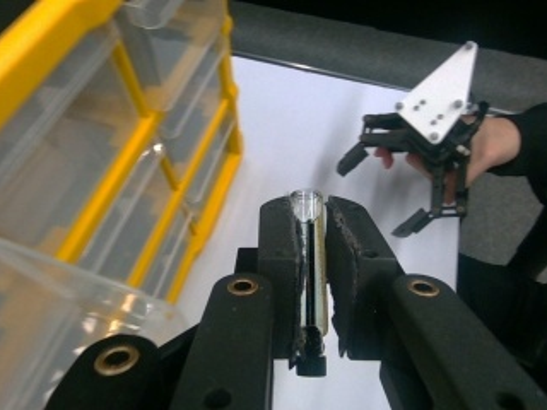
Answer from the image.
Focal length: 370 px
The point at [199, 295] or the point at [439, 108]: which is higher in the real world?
The point at [439, 108]
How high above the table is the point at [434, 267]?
0.0 in
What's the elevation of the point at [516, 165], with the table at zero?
3.5 in
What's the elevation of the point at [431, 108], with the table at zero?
6.7 in
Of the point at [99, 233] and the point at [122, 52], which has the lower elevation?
The point at [99, 233]
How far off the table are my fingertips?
12.3 in
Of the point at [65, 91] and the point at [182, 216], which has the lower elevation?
The point at [182, 216]
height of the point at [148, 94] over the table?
9.3 in
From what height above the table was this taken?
16.3 in
